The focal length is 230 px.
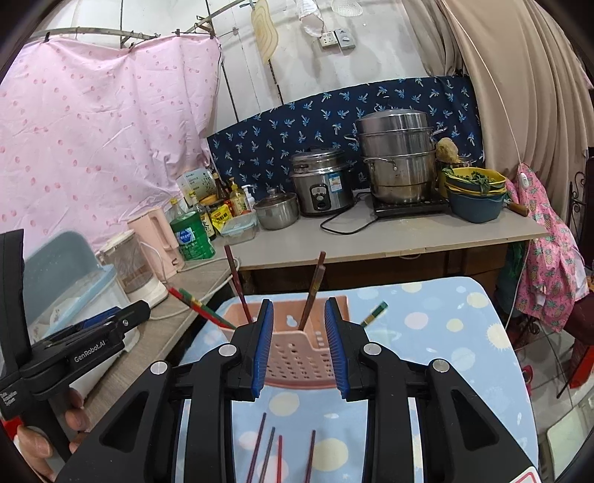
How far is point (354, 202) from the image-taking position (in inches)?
38.78

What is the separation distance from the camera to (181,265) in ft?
2.494

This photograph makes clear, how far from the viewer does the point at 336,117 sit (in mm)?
940

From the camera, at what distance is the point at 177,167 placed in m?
0.996

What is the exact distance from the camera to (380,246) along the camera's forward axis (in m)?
0.618

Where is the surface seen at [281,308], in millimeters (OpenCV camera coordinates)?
(-26, 89, 339)

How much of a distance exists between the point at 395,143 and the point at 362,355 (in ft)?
2.385

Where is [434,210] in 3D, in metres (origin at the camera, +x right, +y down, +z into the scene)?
(0.478, -0.137, 0.699)

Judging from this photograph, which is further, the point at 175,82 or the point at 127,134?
the point at 175,82

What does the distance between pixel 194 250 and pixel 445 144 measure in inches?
40.87

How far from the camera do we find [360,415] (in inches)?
10.30

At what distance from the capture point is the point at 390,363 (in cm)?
6.7

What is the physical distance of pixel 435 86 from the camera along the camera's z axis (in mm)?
727

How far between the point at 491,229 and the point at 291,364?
0.681m

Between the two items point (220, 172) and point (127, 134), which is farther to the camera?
point (220, 172)

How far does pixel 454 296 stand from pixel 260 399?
0.434 m

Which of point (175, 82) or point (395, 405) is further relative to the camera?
point (175, 82)

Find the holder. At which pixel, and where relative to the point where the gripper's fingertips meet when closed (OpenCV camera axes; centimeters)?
(297,353), offset (-0.3, 10.4, 16.1)
